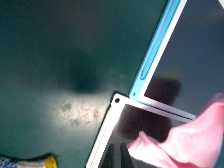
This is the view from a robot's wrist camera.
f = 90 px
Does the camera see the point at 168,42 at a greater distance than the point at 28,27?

yep

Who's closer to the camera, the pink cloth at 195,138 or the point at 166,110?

the pink cloth at 195,138

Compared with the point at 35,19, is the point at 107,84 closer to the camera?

nope

